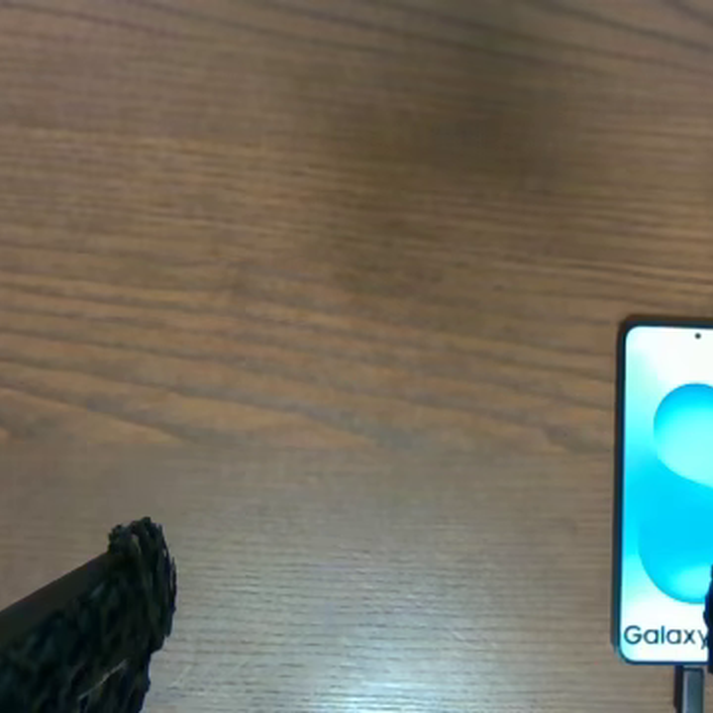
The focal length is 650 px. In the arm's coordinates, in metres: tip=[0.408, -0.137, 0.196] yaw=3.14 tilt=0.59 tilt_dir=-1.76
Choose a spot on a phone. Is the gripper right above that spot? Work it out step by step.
Phone: pixel (694, 365)
Where the gripper would land: (382, 483)
Gap right in the picture ≈ 0.146 m
Gap up in the picture ≈ 0.055 m
Picture right, in the arm's axes = (cos(yaw), sin(yaw)) = (cos(3.14), sin(3.14)) = (-1.000, 0.002)
Picture up, in the arm's axes = (-sin(yaw), cos(yaw)) = (-0.002, -1.000)
Move = gap right * picture right + gap up * picture up = 0.146 * (-1.000, 0.002) + 0.055 * (-0.002, -1.000) = (-0.146, -0.055) m
New position = tip + move = (0.408, -0.137) + (-0.146, -0.055) = (0.262, -0.192) m
Length of the move = sqrt((-0.146)^2 + (-0.055)^2) = 0.156 m
Lined up (within 0.02 m)? 0.156 >= 0.02, so no
